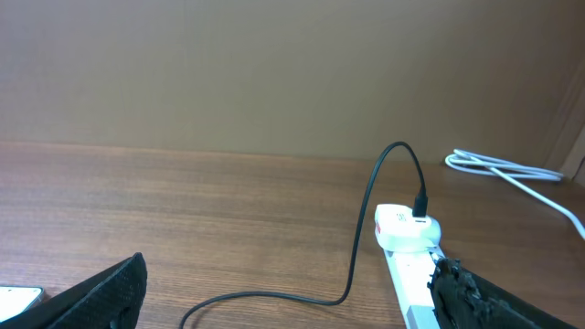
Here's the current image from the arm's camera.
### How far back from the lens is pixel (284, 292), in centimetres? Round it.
32 centimetres

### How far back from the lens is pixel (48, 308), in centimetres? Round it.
6 centimetres

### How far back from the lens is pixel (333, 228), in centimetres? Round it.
42 centimetres

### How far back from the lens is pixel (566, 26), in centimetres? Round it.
52 centimetres

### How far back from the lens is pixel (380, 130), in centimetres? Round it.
62 centimetres

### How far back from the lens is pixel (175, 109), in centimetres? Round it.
62 centimetres

